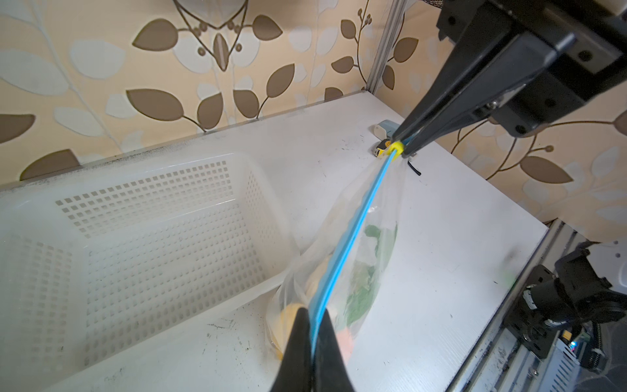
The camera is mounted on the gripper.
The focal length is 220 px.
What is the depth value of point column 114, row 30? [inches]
15.6 in.
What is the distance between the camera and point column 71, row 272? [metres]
0.339 m.
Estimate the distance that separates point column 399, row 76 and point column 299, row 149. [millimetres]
520 mm.
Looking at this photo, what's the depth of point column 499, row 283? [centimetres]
46.0 cm.
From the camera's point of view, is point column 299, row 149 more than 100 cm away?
No.
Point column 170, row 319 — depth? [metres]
0.334 m.
